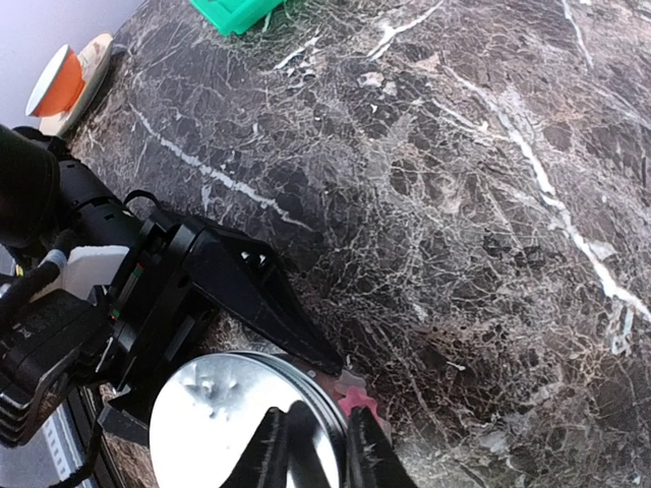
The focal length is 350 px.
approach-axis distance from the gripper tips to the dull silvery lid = 0.01 metres
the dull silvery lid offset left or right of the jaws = 0.04 metres left
